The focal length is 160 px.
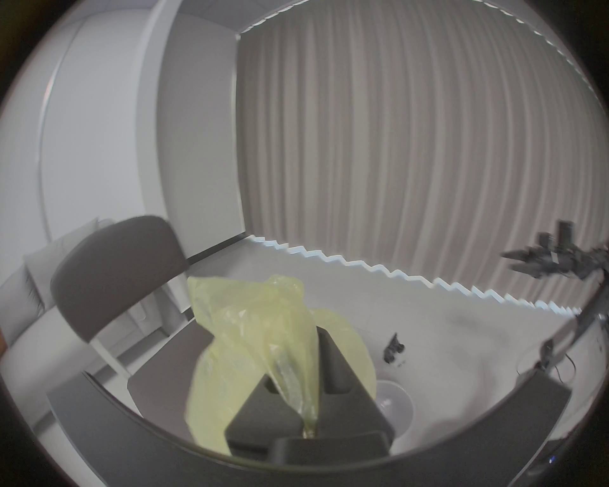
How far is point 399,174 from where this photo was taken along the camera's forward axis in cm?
108.1

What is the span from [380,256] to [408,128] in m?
1.073

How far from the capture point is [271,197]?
1754 mm

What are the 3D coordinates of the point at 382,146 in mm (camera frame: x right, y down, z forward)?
(575, -729, 1045)

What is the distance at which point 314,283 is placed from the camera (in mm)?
1338

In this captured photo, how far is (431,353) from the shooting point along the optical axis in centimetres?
67.7

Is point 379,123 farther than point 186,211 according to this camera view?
No

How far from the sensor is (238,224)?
81.77 inches

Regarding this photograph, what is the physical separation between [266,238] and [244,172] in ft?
2.839

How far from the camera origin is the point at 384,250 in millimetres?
1385

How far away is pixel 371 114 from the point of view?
3.269 ft

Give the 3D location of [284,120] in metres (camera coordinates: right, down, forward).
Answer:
(-0.192, -1.169, 1.314)

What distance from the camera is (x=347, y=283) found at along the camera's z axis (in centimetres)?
132.0

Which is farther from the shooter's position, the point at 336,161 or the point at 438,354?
the point at 336,161

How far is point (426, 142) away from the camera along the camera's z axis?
2.863 feet

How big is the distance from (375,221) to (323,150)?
75.7 centimetres

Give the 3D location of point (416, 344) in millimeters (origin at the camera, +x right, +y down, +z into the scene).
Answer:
(646, 586, 749)

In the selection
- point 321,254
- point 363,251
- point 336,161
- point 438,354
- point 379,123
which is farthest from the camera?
point 321,254

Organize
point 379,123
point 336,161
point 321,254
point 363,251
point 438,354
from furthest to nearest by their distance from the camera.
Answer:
point 321,254 > point 363,251 > point 336,161 > point 379,123 > point 438,354

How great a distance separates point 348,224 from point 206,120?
6.074 ft

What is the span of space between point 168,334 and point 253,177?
1.710 meters

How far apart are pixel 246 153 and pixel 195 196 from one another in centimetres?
75.9

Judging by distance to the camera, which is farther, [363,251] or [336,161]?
[363,251]
